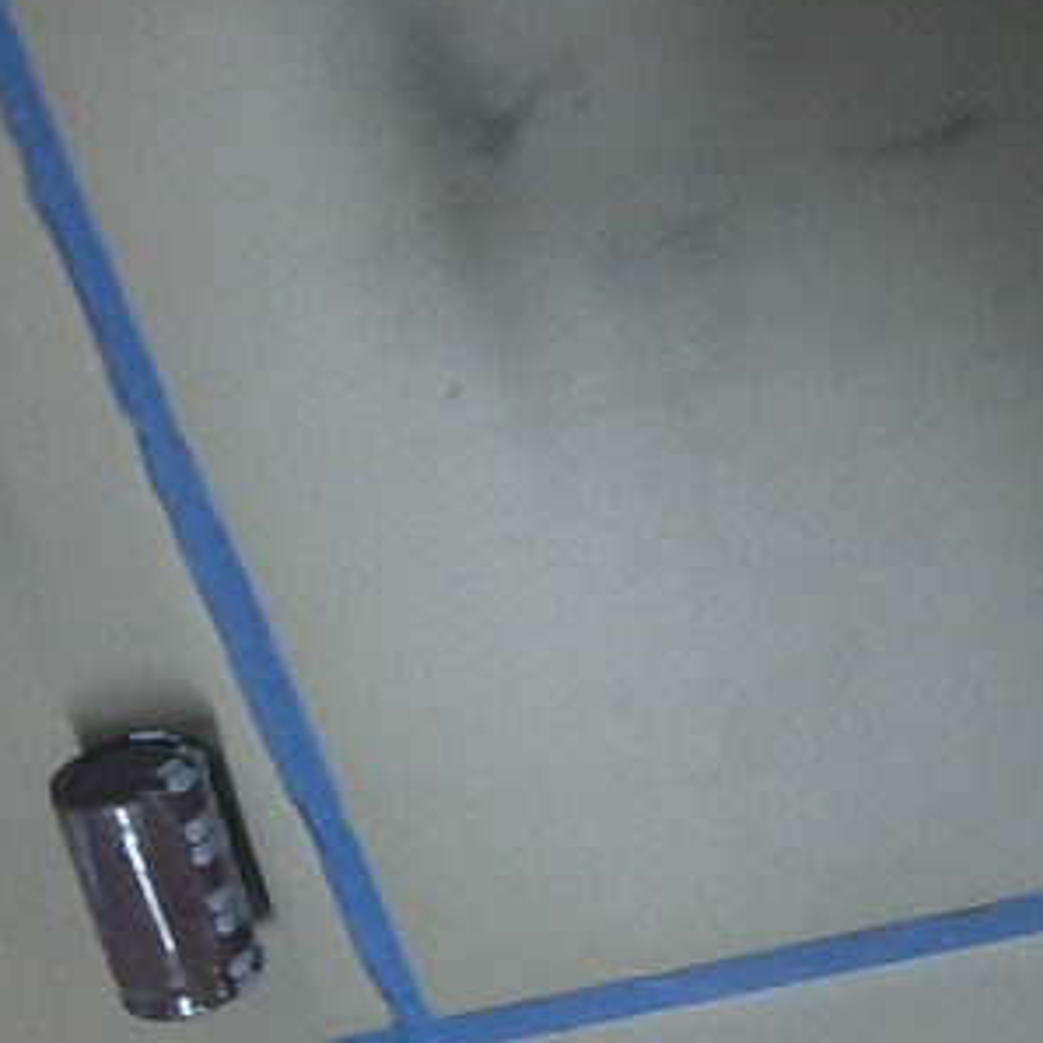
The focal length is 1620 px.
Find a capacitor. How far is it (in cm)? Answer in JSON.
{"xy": [159, 848], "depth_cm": 31.1}
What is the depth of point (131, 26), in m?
0.278
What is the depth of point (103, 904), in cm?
31.6
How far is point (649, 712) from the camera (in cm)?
32.4
